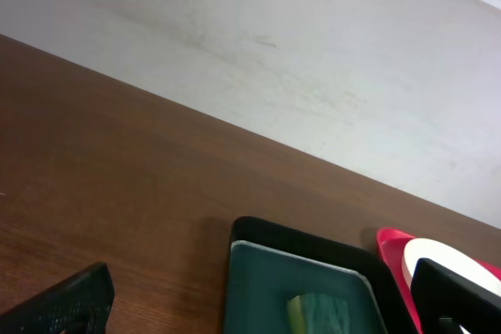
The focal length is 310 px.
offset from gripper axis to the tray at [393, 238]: right 20 cm and down 23 cm
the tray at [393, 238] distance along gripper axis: 30 cm
